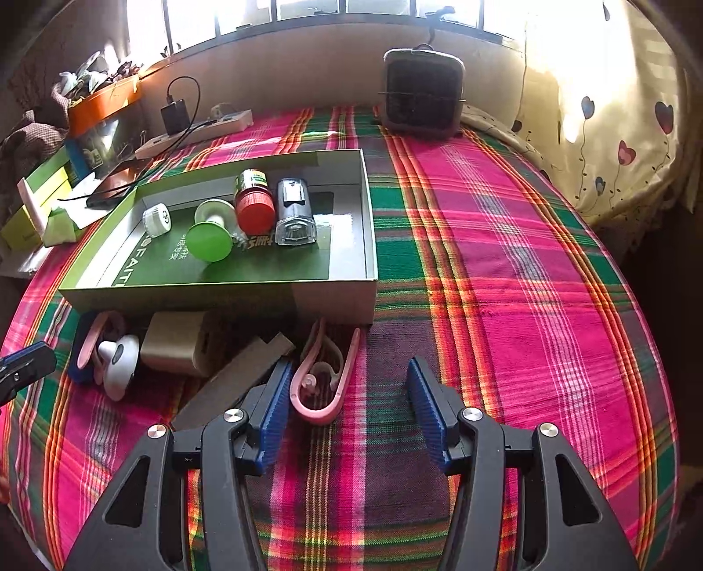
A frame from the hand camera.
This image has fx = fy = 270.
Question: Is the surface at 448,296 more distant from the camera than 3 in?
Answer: Yes.

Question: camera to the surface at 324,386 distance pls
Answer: About 11.6 cm.

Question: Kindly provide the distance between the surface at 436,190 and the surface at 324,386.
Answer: I get 19.7 cm.

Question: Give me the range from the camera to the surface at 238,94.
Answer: Estimated at 43.2 cm.

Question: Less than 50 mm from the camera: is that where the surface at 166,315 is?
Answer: No.

